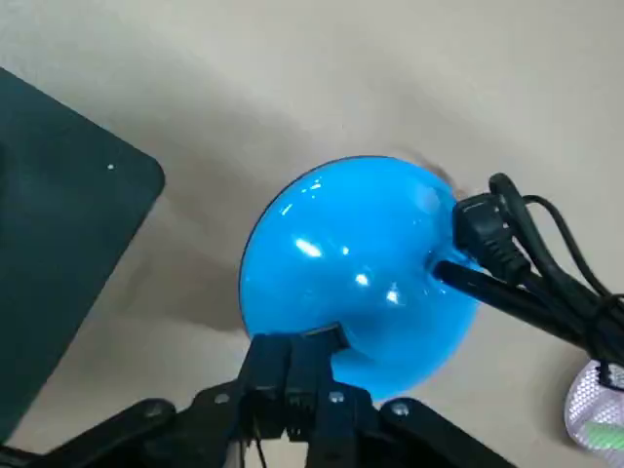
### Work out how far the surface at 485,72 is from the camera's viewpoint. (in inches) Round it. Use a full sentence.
The surface at 485,72 appears at a camera distance of 8in.

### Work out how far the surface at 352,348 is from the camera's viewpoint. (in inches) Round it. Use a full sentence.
The surface at 352,348 appears at a camera distance of 8in.

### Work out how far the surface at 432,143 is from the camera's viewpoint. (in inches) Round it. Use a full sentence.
The surface at 432,143 appears at a camera distance of 8in.

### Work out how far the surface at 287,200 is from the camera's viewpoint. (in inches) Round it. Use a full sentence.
The surface at 287,200 appears at a camera distance of 7in.

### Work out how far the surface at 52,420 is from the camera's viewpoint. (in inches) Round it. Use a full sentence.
The surface at 52,420 appears at a camera distance of 7in.

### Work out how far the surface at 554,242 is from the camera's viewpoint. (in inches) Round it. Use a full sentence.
The surface at 554,242 appears at a camera distance of 9in.

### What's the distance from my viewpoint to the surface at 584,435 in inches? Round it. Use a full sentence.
The surface at 584,435 is at a depth of 10in.

